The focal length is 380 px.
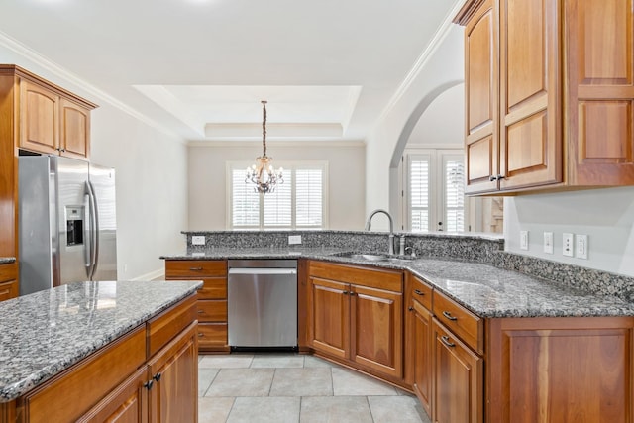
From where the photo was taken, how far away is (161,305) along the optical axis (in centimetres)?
140

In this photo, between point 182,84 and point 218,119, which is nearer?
point 182,84

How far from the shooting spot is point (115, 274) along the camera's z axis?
3600 mm

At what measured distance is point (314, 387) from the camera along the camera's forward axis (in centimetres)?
263

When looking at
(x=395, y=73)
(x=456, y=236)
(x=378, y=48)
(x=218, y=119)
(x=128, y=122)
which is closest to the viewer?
(x=456, y=236)

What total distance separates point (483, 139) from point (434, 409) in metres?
1.42

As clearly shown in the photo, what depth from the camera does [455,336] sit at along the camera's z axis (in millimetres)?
1639

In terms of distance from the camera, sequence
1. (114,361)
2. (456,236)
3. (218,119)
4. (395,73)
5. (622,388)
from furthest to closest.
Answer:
(218,119), (395,73), (456,236), (622,388), (114,361)

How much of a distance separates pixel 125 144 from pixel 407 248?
14.1 ft

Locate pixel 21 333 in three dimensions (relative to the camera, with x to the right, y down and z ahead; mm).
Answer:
(-837, 345, 1064)

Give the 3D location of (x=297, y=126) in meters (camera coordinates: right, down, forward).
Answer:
(-0.38, -1.68, 7.40)

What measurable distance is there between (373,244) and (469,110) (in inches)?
62.7

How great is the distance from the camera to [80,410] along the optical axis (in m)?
0.95

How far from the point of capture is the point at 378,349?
103 inches

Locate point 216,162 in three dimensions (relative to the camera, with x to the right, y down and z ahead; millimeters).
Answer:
(-2143, -1035, 8016)

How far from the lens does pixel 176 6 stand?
8.73ft

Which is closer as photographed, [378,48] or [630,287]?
[630,287]

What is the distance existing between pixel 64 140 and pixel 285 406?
293cm

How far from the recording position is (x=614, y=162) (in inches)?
53.1

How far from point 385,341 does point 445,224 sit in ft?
14.0

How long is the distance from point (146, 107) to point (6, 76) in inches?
100

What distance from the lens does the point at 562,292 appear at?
161 cm

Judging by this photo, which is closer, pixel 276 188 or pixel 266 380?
pixel 266 380
